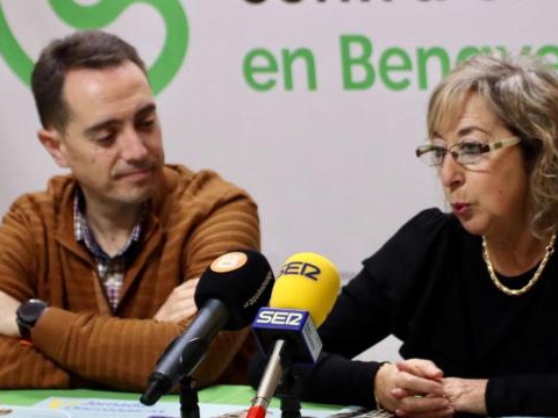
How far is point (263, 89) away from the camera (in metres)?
7.36

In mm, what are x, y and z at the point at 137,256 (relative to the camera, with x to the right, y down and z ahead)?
(-429, 143, 6262)

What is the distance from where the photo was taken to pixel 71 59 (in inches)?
253

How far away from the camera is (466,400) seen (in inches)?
184

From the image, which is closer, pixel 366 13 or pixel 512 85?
pixel 512 85

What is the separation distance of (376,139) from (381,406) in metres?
2.43

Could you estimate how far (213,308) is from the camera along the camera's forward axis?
11.4 ft

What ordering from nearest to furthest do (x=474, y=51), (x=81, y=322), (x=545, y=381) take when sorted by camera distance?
(x=545, y=381) < (x=81, y=322) < (x=474, y=51)

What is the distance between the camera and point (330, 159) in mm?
7310

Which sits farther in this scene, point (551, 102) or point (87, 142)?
point (87, 142)

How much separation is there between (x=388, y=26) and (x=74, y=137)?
4.25ft

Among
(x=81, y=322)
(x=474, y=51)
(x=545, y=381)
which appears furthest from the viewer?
(x=474, y=51)

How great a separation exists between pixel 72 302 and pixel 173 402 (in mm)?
1245

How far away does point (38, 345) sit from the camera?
5.76 metres

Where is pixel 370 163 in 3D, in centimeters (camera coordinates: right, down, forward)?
(32, -16, 724)

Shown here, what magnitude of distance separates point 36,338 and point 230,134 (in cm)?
189

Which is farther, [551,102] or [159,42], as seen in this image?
[159,42]

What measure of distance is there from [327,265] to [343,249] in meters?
3.69

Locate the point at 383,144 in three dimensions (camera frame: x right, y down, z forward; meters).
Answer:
(0.36, -0.23, 7.20)

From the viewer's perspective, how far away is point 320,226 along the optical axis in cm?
738

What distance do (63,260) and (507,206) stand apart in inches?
65.1

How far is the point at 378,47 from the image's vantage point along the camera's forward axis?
7.09 meters

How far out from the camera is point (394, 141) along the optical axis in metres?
7.18
